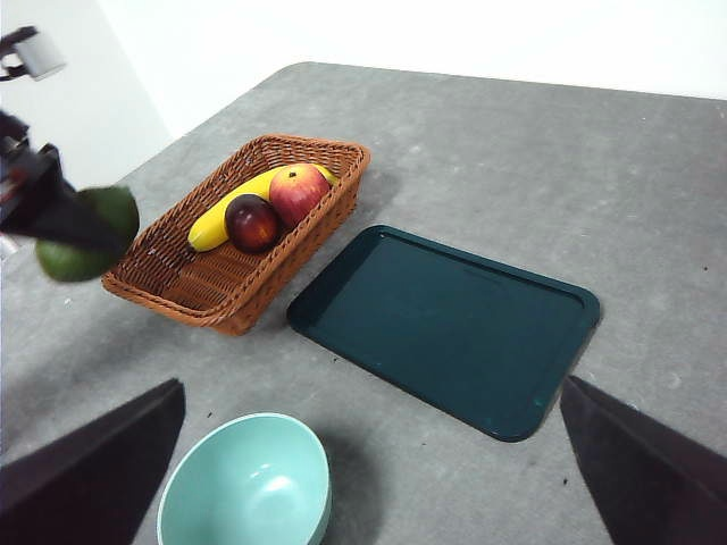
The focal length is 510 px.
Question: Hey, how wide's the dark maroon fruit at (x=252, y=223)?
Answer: 5.7 cm.

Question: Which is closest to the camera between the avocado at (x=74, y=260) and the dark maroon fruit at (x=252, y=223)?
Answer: The avocado.

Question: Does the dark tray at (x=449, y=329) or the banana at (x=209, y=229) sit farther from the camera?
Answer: The banana.

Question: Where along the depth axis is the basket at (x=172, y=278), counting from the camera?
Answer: 60.4 cm.

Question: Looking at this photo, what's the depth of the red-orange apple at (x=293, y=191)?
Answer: 57.9 cm.

